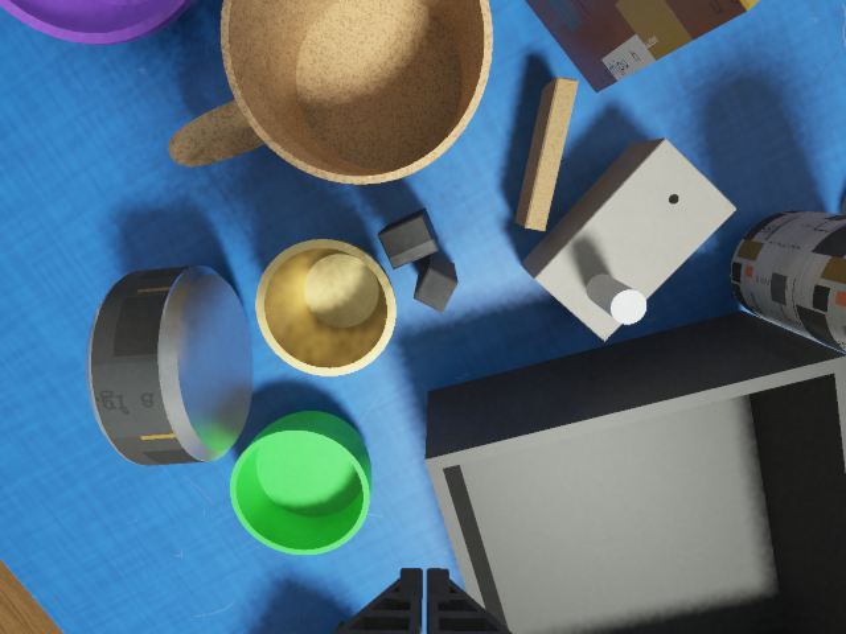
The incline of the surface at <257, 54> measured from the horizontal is 88°.
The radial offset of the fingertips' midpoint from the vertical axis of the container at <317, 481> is 2.9in.
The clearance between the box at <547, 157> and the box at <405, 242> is 1.5in.
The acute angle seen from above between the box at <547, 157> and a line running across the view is 80°.
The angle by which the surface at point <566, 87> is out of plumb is 89°.
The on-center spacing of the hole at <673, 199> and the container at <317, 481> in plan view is 8.5in.
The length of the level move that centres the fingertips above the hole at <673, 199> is 5.7in.
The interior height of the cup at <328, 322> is 1.6in.
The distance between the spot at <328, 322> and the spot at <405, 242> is 3.1in.
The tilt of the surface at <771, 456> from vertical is 0°.
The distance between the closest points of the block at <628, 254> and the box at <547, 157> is 0.3in.
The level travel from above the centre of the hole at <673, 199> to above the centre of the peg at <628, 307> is 1.8in.
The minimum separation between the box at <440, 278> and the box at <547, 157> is 1.4in.
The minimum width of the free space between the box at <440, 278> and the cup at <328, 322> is 0.3in.
